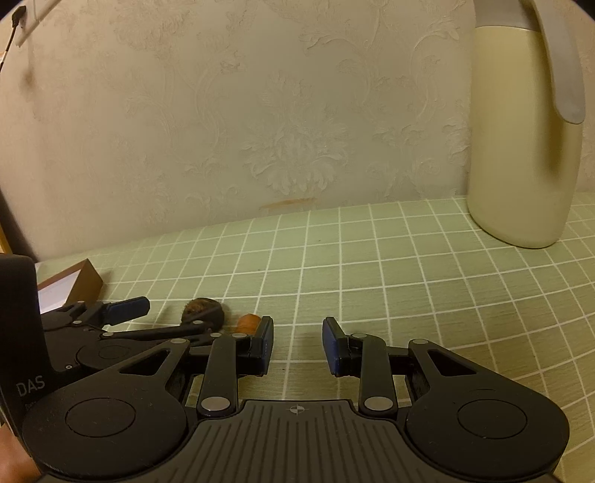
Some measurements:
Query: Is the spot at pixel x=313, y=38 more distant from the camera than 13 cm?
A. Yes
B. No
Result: A. Yes
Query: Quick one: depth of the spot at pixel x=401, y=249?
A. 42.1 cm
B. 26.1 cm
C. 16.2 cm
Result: B. 26.1 cm
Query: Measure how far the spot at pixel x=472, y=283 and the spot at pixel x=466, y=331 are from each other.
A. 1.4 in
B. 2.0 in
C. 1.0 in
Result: B. 2.0 in
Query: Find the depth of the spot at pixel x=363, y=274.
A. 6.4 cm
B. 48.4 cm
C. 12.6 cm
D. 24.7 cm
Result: D. 24.7 cm
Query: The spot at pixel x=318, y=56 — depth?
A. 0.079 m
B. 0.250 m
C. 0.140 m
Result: B. 0.250 m
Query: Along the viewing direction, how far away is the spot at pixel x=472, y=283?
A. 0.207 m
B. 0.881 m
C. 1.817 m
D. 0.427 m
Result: A. 0.207 m
